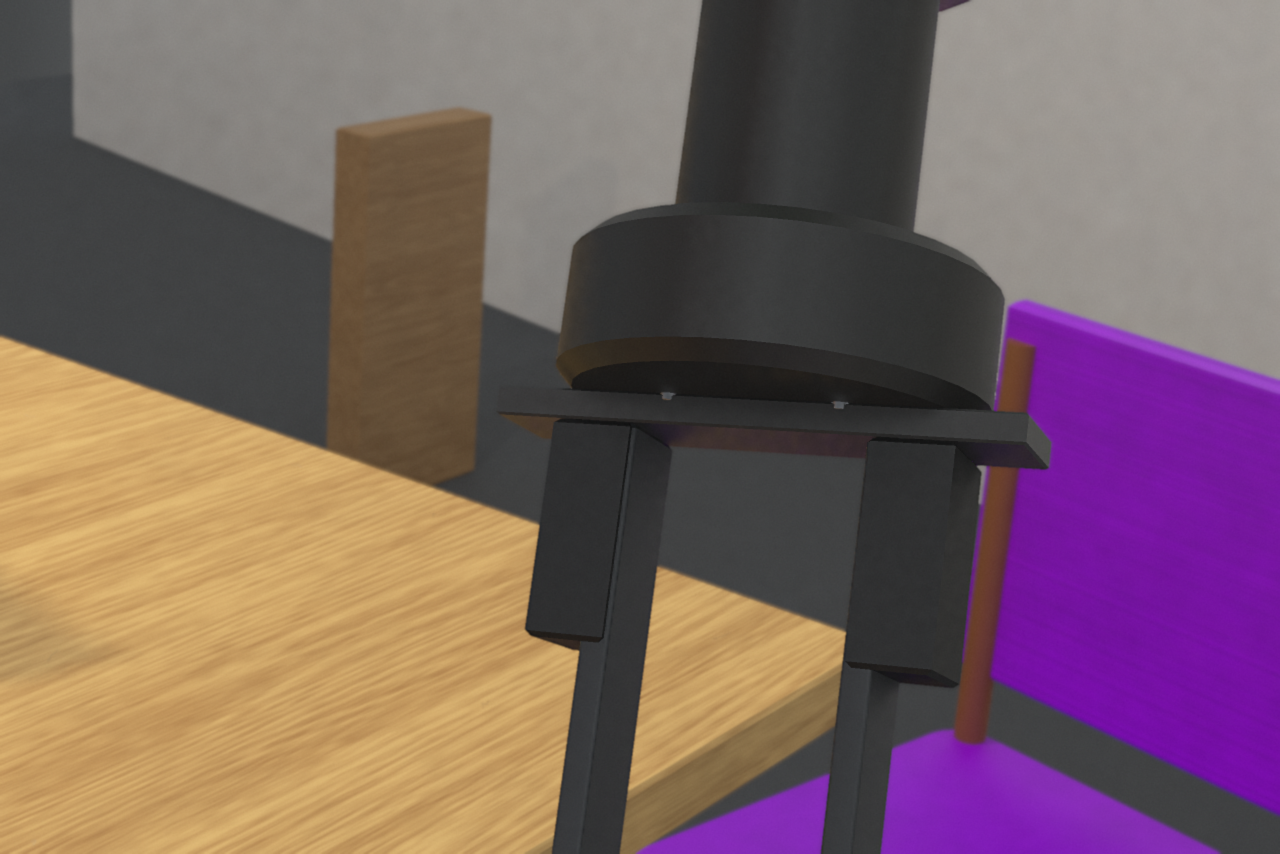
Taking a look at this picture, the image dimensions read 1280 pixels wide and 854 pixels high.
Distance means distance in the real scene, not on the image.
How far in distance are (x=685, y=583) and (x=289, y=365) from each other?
3.29 metres

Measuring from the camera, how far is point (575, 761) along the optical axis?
16.02 inches

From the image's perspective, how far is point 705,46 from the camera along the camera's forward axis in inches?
16.69

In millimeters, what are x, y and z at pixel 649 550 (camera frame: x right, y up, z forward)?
(2, -24, 427)

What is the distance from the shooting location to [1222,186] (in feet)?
10.83

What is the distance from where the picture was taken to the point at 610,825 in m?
0.42

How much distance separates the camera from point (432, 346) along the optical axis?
355.4cm

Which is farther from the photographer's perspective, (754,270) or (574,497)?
(574,497)

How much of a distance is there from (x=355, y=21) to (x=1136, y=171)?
2107 mm

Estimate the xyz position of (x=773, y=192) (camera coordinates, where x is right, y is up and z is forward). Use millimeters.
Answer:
(25, 43, 405)

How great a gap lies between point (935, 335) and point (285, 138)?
492.0cm

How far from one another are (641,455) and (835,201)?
61 mm

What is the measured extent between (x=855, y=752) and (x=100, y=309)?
4237 millimetres

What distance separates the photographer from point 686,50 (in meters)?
4.12

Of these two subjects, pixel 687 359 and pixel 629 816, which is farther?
pixel 629 816

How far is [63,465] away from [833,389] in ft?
2.48

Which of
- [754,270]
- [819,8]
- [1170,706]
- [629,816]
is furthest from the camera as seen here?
[1170,706]

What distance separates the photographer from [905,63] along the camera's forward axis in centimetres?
41.6

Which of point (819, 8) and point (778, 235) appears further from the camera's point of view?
point (819, 8)

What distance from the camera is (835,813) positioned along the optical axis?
0.39m

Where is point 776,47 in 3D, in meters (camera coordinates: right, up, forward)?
(0.026, 0.071, 0.411)

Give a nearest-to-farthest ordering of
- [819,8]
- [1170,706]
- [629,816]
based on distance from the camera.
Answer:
[819,8], [629,816], [1170,706]

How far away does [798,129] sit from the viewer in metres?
0.41
